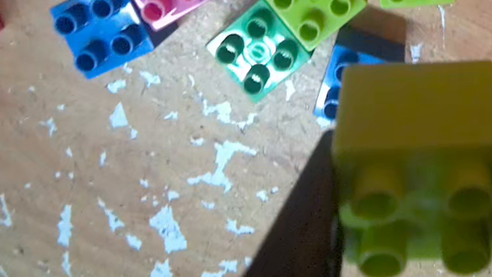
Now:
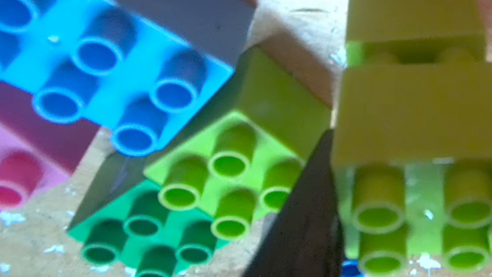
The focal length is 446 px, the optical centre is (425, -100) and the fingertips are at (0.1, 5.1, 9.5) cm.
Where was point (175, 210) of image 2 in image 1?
[277, 14]
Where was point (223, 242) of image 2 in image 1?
[302, 50]
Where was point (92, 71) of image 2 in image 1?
out of view
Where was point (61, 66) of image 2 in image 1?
out of view
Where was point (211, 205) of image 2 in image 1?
[298, 13]
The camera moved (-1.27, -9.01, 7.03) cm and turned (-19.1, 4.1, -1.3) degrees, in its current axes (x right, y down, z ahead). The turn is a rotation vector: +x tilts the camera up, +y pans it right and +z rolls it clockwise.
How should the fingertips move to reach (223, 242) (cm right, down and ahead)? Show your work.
Same point in image 1: (302, 50)
Lens distortion: small
Corrected for the turn = (302, 50) rotated by (19.1, -4.1, 1.3) degrees = (272, -106)
Shift in y = -106 - 242 = -348 px
Pixels from centre = -106 - (-100) = -6 px
Depth = (focal length × move down - pixels from centre × move ahead) / shift = (446 × (-9.01) - (-6) × 7.03) / (-348) = (-4018.46 - (-42.18)) / (-348) = -3976.28 / (-348) = 11.4 cm
Right of the camera ≈ -5.2 cm
Down from the camera ≈ 8.2 cm
From the fingertips = (right, down, depth) - fingertips = (-5.2, 8.2, 11.4) - (0.1, 5.1, 9.5) = (-5.3, 3.1, 1.9) cm
Between the fingers? no
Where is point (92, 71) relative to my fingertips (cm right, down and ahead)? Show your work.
Same point in image 1: out of view, so can't triangulate
Estimated depth ≈ 8.8 cm
Right of the camera ≈ -6.6 cm
Down from the camera ≈ 3.2 cm
From the fingertips = (right, down, depth) - fingertips = (-6.6, 3.2, 8.8) - (0.1, 5.1, 9.5) = (-6.7, -1.9, -0.7) cm
Between the fingers? no
